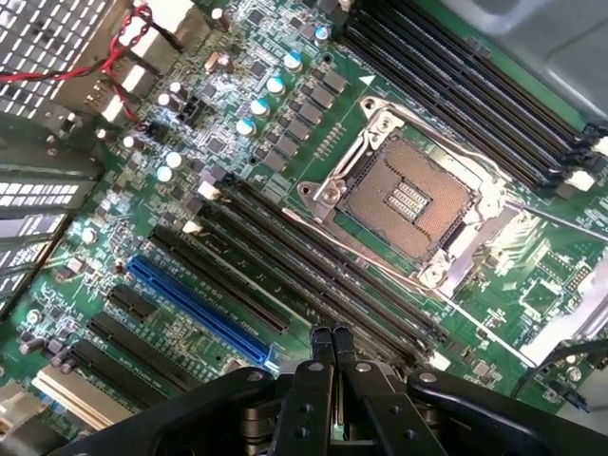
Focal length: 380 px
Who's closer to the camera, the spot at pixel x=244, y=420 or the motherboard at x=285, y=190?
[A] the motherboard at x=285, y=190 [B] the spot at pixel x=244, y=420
B
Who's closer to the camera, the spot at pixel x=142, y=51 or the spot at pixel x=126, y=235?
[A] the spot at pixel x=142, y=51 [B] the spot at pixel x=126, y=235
A
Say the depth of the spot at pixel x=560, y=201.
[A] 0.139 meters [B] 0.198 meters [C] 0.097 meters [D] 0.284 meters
B
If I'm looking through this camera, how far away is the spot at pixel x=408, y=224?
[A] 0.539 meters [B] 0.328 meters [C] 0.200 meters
C
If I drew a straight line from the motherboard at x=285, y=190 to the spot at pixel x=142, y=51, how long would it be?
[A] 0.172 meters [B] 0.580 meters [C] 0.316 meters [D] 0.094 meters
D
